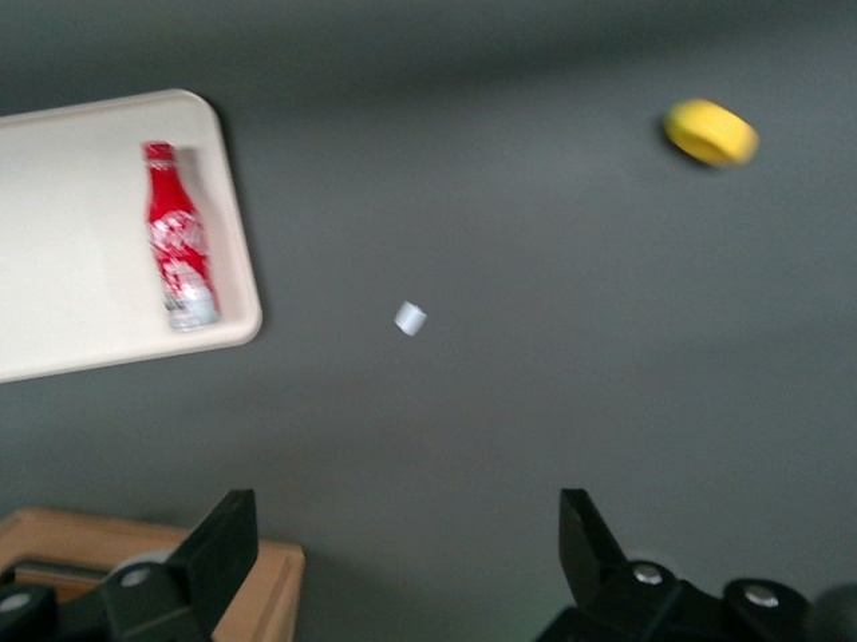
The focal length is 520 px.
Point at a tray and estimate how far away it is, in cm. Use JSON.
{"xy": [82, 306], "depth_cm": 56.8}
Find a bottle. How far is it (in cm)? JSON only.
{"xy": [177, 234], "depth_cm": 51.8}
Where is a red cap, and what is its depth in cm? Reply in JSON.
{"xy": [156, 150], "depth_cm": 50.9}
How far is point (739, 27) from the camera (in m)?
0.55
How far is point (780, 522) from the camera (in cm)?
65.8
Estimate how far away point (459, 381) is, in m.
0.60
